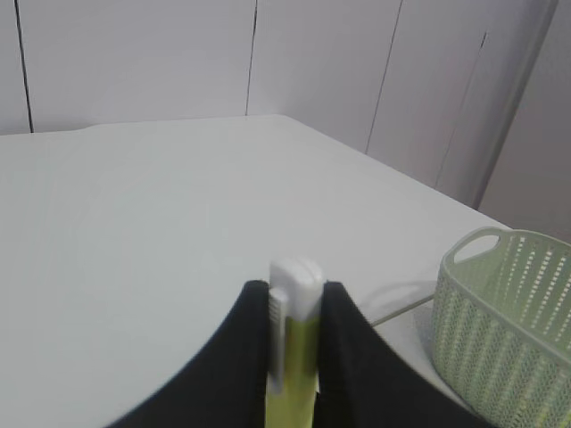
<question>Okay, the spot at column 493, row 281 versus the yellow-green knife at column 295, row 283: which one's closer to the camera?</question>
<answer>yellow-green knife at column 295, row 283</answer>
<question>Can you tell me whether the spot at column 239, row 354 or the spot at column 544, row 281 is closer to the camera?</question>
<answer>spot at column 239, row 354</answer>
<question>What's the depth of the spot at column 325, row 326 in this frame, in millimetres? Leave out the unit.</question>
<answer>101</answer>
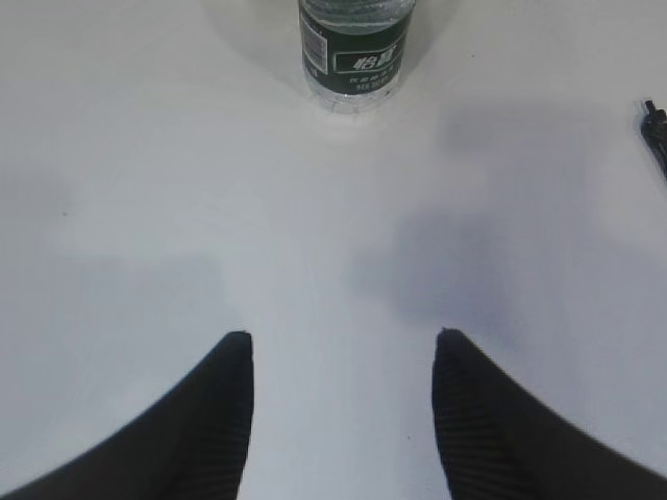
<question>What's the depth of the spot at column 377, row 293 in this frame, in millimetres? Leave out the unit.</question>
<answer>295</answer>
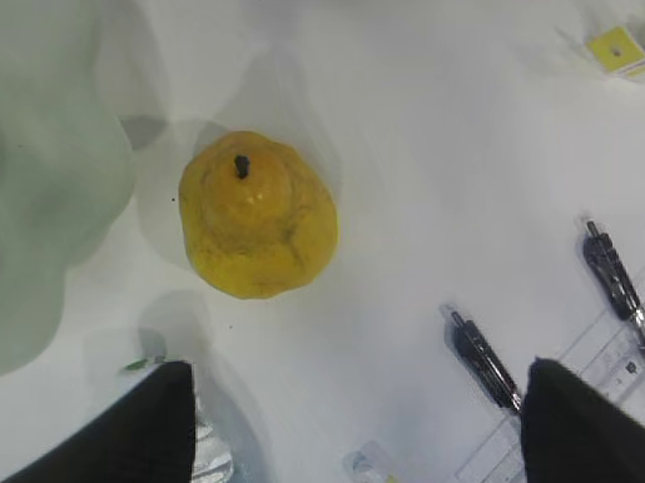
<question>What's the depth of the pale green plate at column 4, row 252 in this frame, in millimetres? Leave out the unit.</question>
<answer>288</answer>
